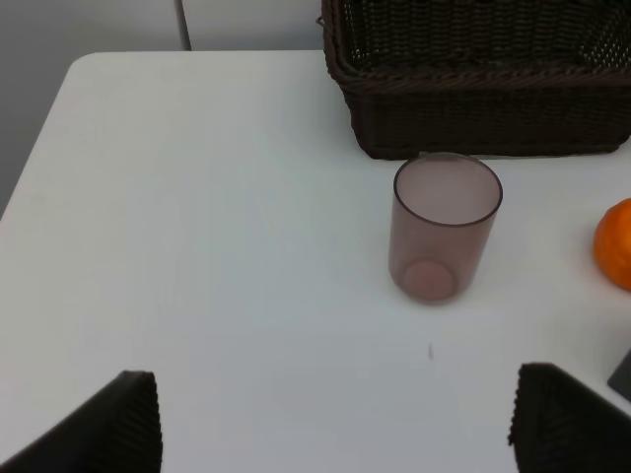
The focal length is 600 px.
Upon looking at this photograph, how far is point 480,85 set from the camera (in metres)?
0.45

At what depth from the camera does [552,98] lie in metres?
0.47

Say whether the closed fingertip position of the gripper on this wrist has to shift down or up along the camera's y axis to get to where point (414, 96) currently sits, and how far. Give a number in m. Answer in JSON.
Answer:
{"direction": "up", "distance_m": 0.142}

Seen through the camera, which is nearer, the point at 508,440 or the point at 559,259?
the point at 508,440

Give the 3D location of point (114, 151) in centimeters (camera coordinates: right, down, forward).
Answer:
(-18.7, -8.1, 54.5)

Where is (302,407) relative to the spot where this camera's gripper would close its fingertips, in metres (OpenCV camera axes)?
(-0.016, 0.078, 0.263)

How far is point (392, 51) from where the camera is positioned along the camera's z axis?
2.029ft

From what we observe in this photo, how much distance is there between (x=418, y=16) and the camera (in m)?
0.60

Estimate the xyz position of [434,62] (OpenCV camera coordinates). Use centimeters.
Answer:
(11.7, -18.4, 62.3)

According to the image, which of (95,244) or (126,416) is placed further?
(95,244)

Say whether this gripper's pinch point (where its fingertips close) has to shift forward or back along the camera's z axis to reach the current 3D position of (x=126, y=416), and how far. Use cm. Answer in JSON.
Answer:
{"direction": "back", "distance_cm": 2.0}

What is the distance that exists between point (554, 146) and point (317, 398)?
306 millimetres

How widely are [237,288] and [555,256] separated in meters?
0.25

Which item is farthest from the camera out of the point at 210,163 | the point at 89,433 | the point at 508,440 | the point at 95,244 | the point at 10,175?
the point at 10,175

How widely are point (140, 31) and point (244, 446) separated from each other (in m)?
0.48

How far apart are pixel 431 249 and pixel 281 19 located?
0.38 metres

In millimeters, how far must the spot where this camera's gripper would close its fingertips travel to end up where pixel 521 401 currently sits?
36

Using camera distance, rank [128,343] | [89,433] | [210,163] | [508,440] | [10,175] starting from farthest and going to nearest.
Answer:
[10,175] → [210,163] → [128,343] → [508,440] → [89,433]

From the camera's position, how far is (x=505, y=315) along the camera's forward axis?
17.01 inches

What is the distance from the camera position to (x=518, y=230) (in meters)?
0.48

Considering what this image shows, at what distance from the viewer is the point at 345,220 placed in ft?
1.61

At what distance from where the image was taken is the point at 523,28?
1.970 ft

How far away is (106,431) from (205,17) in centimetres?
62.0

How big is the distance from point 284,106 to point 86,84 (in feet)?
0.67

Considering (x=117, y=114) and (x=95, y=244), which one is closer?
(x=95, y=244)

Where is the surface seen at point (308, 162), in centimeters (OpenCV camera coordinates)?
(-1.2, -7.0, 53.6)

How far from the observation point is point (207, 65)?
24.76 inches
